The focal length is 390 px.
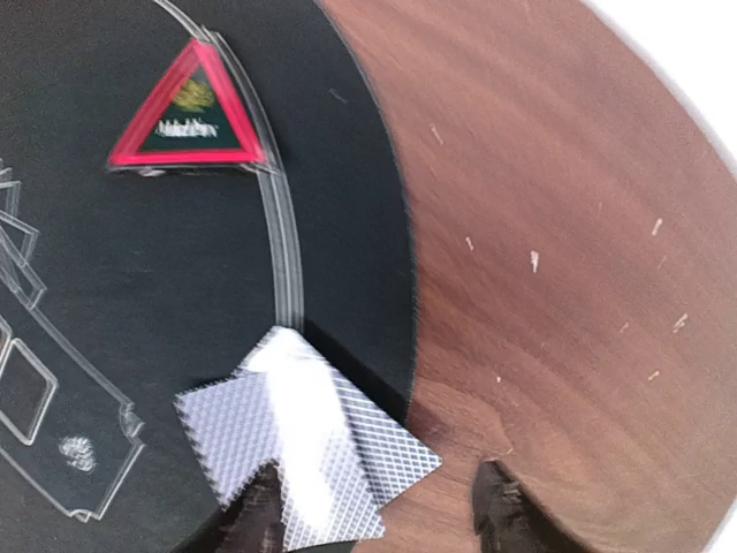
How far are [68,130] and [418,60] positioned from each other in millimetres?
163

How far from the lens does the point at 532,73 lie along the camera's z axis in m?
0.163

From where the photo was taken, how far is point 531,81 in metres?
0.163

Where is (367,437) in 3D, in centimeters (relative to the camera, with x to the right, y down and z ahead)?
(-0.2, 6.3, 14.3)

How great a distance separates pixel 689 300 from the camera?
0.584ft

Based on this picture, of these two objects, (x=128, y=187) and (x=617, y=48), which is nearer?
(x=128, y=187)

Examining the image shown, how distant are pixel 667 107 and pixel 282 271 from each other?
237 mm

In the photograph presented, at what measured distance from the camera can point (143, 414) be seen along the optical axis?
0.453 feet

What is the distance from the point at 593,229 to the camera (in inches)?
6.57

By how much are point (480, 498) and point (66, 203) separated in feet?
0.623

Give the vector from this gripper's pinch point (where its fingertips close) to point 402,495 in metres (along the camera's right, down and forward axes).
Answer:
(0.011, 0.045, 0.063)

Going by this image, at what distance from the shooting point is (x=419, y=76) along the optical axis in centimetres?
15.5

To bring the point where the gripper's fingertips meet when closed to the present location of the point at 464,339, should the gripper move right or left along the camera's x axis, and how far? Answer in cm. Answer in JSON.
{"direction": "right", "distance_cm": 3.6}

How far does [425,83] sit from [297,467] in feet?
0.555

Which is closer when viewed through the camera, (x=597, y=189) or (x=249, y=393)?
(x=249, y=393)

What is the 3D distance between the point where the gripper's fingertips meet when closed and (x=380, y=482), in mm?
61

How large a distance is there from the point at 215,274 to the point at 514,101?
0.150m

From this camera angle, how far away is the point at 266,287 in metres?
0.145

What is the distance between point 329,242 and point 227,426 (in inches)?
3.29

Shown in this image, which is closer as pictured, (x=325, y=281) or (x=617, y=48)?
(x=325, y=281)

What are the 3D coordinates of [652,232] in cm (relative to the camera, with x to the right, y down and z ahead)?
(14.9, -2.2, 17.3)

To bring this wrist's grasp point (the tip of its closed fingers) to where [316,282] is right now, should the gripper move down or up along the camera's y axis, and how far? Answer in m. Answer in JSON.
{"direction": "up", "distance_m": 0.051}

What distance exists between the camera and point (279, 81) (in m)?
0.145

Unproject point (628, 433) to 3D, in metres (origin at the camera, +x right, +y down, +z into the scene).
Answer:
(0.140, 0.089, 0.172)

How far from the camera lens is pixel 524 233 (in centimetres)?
16.2
